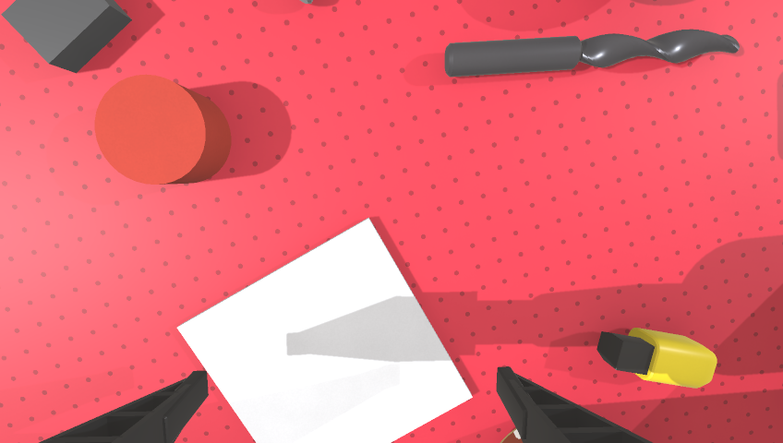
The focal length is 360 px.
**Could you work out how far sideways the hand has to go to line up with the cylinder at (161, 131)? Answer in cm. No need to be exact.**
left 7 centimeters

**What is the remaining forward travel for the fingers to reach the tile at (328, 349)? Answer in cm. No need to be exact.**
3 centimeters

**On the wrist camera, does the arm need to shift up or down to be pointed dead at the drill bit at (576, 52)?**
up

